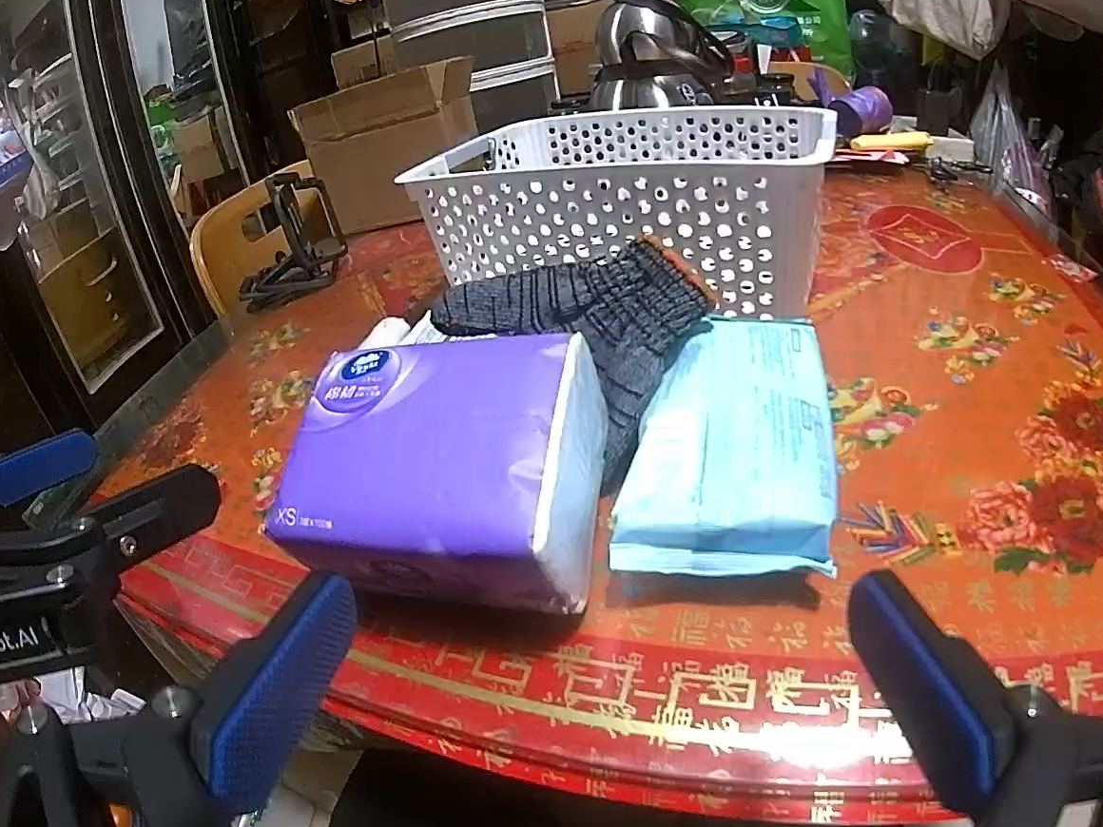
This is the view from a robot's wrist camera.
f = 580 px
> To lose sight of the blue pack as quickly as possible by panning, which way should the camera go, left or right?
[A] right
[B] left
B
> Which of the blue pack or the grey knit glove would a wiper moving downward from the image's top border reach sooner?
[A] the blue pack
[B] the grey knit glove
B
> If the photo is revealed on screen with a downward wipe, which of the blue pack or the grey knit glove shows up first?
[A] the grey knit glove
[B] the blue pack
A
